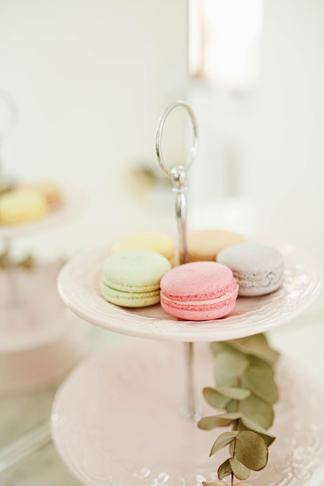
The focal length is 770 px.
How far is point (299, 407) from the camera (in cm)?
57.0
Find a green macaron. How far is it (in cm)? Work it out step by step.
Location: (133, 278)
Opposite edges: (101, 290), (170, 265)
Span in the image = √((170 - 101)² + (290 - 265)²) = 73 px
Physical span ≈ 4.7 cm
Distance from the camera = focal length × physical span / span in the image = 770 × 4.7 / 73 = 49.6 cm
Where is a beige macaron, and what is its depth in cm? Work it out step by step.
Location: (210, 243)
Opposite edges: (188, 249), (241, 235)
Span in the image = √((241 - 188)² + (249 - 235)²) = 55 px
Physical span ≈ 3.8 cm
Distance from the camera = focal length × physical span / span in the image = 770 × 3.8 / 55 = 53.2 cm
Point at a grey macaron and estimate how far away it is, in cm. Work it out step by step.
Location: (254, 268)
Opposite edges: (221, 250), (281, 282)
Span in the image = √((281 - 221)² + (282 - 250)²) = 68 px
Physical span ≈ 4.3 cm
Distance from the camera = focal length × physical span / span in the image = 770 × 4.3 / 68 = 48.7 cm
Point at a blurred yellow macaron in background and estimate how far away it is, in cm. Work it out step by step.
Location: (147, 244)
Opposite edges: (115, 241), (174, 246)
Span in the image = √((174 - 115)² + (246 - 241)²) = 59 px
Physical span ≈ 4.1 cm
Distance from the camera = focal length × physical span / span in the image = 770 × 4.1 / 59 = 53.5 cm
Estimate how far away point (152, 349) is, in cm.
66.3
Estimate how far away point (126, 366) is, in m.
0.642
